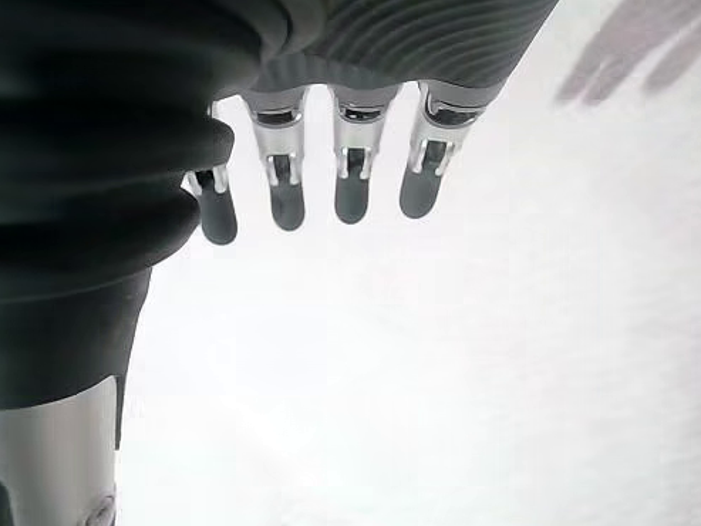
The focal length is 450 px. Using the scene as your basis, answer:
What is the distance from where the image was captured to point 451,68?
10.1 cm

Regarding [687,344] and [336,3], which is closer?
[336,3]

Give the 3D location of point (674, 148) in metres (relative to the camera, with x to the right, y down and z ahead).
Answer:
(0.166, -0.058, 0.257)

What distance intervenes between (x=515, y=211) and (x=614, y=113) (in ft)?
0.230

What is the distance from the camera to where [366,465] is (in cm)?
26.9

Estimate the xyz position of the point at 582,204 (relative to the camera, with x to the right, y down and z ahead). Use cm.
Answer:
(12.5, -3.1, 26.3)

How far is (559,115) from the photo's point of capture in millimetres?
279

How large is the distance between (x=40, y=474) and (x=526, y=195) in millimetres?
269

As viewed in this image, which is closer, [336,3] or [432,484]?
[336,3]

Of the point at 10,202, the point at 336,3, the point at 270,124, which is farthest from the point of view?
the point at 270,124

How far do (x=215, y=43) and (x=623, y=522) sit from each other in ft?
0.949

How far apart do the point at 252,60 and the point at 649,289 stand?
9.90 inches

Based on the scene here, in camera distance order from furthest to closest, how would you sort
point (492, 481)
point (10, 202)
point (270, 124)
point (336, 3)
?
point (492, 481) > point (270, 124) > point (336, 3) > point (10, 202)

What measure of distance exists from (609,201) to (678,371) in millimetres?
94

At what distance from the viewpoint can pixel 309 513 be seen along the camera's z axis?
10.95 inches

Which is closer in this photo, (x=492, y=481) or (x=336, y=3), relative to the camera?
(x=336, y=3)

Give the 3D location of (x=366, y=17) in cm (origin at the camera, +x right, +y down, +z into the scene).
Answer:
(0.2, -4.2, 8.4)

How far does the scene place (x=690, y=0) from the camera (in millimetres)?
267

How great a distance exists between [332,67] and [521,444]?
0.223 m

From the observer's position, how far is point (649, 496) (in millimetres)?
239

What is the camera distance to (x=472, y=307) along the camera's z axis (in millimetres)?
268

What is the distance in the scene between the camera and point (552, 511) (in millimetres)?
238

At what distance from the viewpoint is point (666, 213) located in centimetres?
25.3
